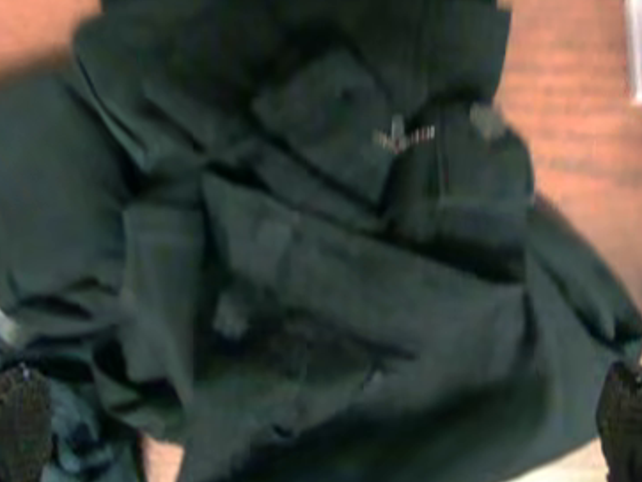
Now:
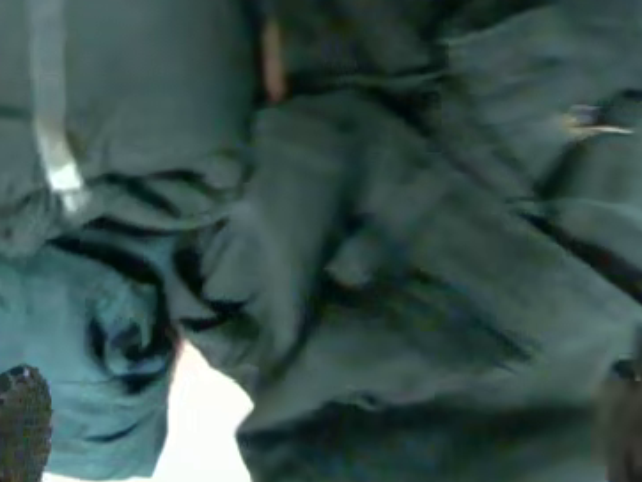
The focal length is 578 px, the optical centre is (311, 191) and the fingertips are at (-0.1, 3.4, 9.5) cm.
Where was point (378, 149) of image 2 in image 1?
[225, 215]
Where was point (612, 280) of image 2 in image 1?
[462, 267]
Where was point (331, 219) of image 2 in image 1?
[200, 284]
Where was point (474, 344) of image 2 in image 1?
[352, 358]
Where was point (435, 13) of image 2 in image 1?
[253, 83]
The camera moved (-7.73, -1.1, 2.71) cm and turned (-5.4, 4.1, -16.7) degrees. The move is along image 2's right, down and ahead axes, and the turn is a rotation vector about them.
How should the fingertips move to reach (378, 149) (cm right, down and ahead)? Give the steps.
In image 1: (225, 215)
Lens distortion: small
Without the rotation = (225, 215) rotated by (5.4, -4.1, 16.7) degrees = (187, 129)
Shift in x = 187 - 378 = -191 px
Pixels from centre = 187 - 311 = -124 px
Depth = (focal length * move right - pixels from centre * move ahead) / shift = (578 * (-7.73) - (-124) * 2.71) / (-191) = (-4467.94 - (-336.04)) / (-191) = -4131.9 / (-191) = 21.6 cm
Right of the camera = (x - centre x) * depth / focal length = (378 - 311) * 21.6 / 578 = 2.5 cm
Down from the camera = (y - centre y) * depth / focal length = (149 - 191) * 21.6 / 578 = -1.6 cm
Offset = (right, down, depth) - fingertips = (2.5, -1.6, 21.6) - (-0.1, 3.4, 9.5) = (2.6, -5.0, 12.1) cm
Would closing now pinch that exact spot? no
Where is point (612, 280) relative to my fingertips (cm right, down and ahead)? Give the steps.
In image 1: (462, 267)
Lens distortion: small
Without the rotation = (462, 267) rotated by (5.4, -4.1, 16.7) degrees = (398, 245)
Shift in x = 398 - 612 = -214 px
Pixels from centre = 398 - 311 = 87 px
Depth = (focal length * move right - pixels from centre * move ahead) / shift = (578 * (-7.73) - 87 * 2.71) / (-214) = (-4467.94 - 235.77) / (-214) = -4703.71 / (-214) = 22.0 cm
Right of the camera = (x - centre x) * depth / focal length = (612 - 311) * 22.0 / 578 = 11.5 cm
Down from the camera = (y - centre y) * depth / focal length = (280 - 191) * 22.0 / 578 = 3.4 cm
Offset = (right, down, depth) - fingertips = (11.5, 3.4, 22.0) - (-0.1, 3.4, 9.5) = (11.6, 0.0, 12.5) cm
Would closing now pinch that exact spot? no
